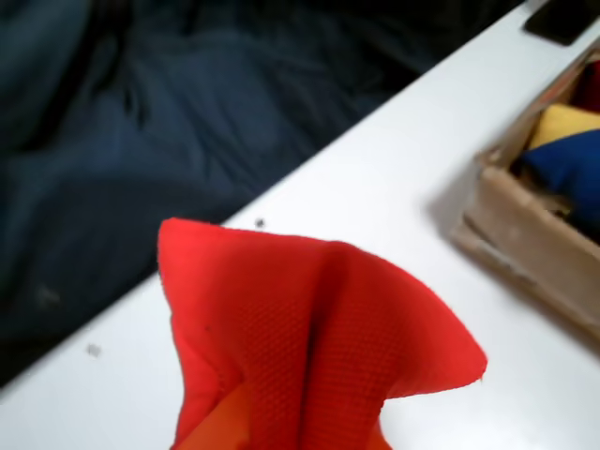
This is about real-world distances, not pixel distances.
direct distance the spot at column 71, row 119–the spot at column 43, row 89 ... 52 mm
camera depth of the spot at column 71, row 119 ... 315 mm
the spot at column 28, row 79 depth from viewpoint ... 324 mm
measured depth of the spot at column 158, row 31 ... 344 mm
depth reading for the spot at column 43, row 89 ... 325 mm
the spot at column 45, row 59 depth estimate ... 327 mm
